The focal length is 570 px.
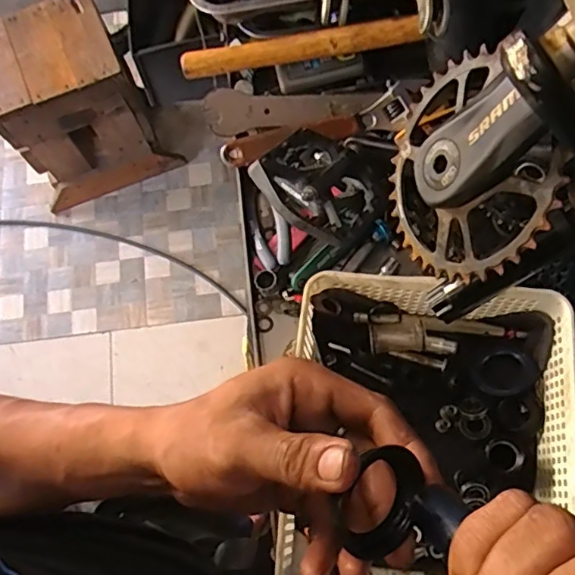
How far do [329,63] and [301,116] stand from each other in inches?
2.90

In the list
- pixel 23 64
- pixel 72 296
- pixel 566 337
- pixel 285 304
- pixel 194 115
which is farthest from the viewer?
pixel 194 115

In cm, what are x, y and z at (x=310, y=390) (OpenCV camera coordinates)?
(1.2, 5.1, 27.3)

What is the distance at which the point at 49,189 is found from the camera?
163.8 centimetres

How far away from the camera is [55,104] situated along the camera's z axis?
1.294 m

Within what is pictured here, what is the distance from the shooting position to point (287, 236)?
593mm

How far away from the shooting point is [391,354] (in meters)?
0.556

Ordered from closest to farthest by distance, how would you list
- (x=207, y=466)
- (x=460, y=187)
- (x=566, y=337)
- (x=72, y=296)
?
(x=207, y=466) → (x=460, y=187) → (x=566, y=337) → (x=72, y=296)

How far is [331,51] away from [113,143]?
1.012 metres

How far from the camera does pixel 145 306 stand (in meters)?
1.512

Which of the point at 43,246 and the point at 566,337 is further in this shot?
the point at 43,246

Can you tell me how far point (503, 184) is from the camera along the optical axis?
1.059 feet

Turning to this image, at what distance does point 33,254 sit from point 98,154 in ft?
1.209

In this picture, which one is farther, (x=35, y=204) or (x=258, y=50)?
(x=35, y=204)

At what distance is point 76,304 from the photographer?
61.05 inches

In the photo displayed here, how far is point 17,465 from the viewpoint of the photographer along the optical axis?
339 millimetres

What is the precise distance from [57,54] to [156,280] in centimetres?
56.4

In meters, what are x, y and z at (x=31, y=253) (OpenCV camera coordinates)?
(-0.696, -0.088, 1.597)

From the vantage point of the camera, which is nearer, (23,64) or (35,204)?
(23,64)

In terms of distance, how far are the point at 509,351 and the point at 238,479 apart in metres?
0.387

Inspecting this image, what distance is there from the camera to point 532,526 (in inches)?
6.37

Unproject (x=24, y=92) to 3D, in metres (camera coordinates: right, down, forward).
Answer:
(-0.558, -0.412, 1.278)

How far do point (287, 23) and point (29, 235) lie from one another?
3.889ft
